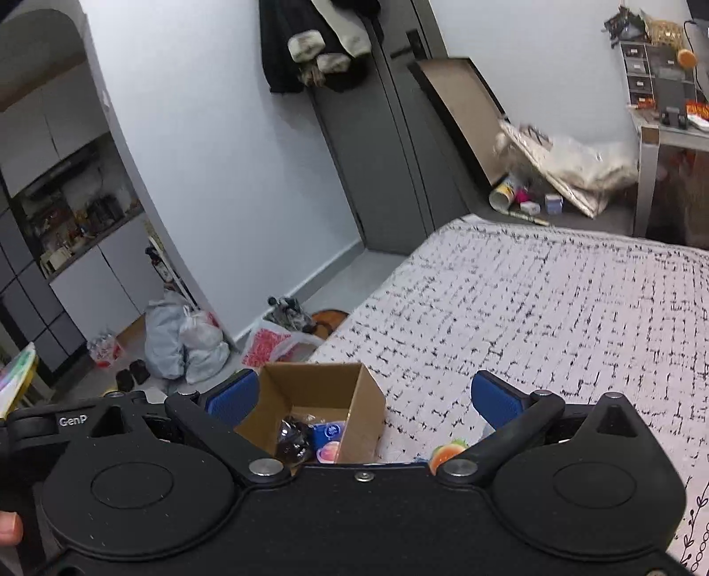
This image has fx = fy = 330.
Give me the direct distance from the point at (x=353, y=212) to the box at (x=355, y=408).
1522 millimetres

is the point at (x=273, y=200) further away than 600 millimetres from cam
Yep

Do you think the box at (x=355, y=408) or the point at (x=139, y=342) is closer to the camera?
The box at (x=355, y=408)

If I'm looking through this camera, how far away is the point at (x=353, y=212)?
1742 millimetres

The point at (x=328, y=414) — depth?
427 millimetres

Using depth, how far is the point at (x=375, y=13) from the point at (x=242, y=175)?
862 millimetres

